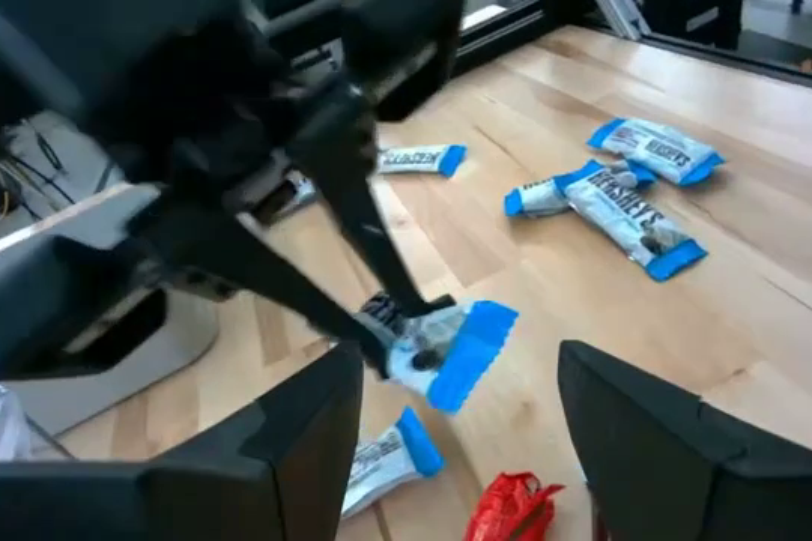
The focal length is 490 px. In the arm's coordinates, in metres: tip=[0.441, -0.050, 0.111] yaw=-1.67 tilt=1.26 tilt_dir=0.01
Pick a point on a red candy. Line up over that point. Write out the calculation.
Red candy: pixel (512, 517)
Spot straight below the gripper: below the image
Gap right in the image ~ -0.008 m
Gap up in the image ~ 0.007 m
Image right, in the arm's axes = (cos(yaw), sin(yaw)) = (cos(-1.67), sin(-1.67)) = (-0.099, -0.995)
Image up, in the arm's axes = (-sin(yaw), cos(yaw)) = (0.995, -0.099)
Move = gap right * image right + gap up * image up = -0.008 * (-0.099, -0.995) + 0.007 * (0.995, -0.099) = (0.008, 0.007) m
Goal = tip + move = (0.441, -0.050) + (0.008, 0.007) = (0.449, -0.043) m
Distance to move = sqrt(0.008**2 + 0.007**2) = 0.011 m
Lined up before the move (within 0.02 m)? 0.011 < 0.02, so yes
